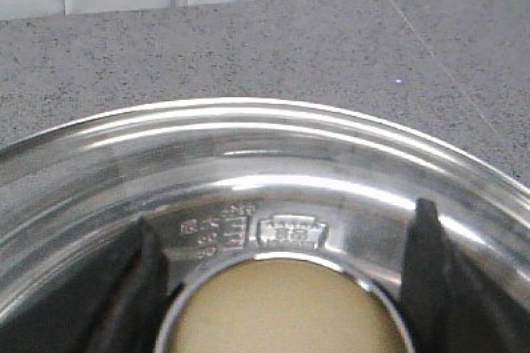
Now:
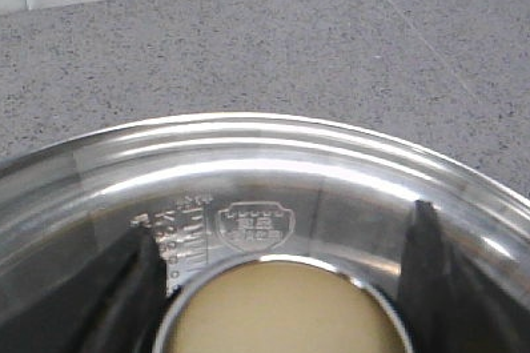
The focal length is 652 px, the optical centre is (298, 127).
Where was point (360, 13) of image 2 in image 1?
[382, 38]
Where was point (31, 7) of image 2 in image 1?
[68, 12]
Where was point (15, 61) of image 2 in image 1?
[52, 63]
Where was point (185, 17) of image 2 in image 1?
[215, 31]
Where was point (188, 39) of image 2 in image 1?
[217, 52]
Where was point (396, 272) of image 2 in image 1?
hidden
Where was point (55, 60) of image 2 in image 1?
[90, 64]
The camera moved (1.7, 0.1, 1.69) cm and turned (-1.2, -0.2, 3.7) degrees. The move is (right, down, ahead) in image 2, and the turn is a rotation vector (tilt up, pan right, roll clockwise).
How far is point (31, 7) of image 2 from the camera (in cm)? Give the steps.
Match in image 1: (68, 12)
Lens distortion: small
Without the rotation = (68, 12) rotated by (1.2, 0.2, -3.7) degrees = (62, 13)
Disparity in x = 62 - 31 = 31 px
Pixels from centre = 62 - 298 = -236 px
Depth = (focal length × move right - pixels from centre × move ahead) / disparity = (652 × 1.7 - (-236) × 1.69) / 31 = (1108.4 - (-398.84)) / 31 = 1507.24 / 31 = 48.6 cm
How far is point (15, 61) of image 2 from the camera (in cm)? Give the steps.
Match in image 1: (52, 63)
Lens distortion: small
Without the rotation = (52, 63) rotated by (1.2, 0.2, -3.7) degrees = (50, 65)
Disparity in x = 50 - 15 = 35 px
Pixels from centre = 50 - 298 = -248 px
Depth = (focal length × move right - pixels from centre × move ahead) / disparity = (652 × 1.7 - (-248) × 1.69) / 35 = (1108.4 - (-419.12)) / 35 = 1527.52 / 35 = 43.6 cm
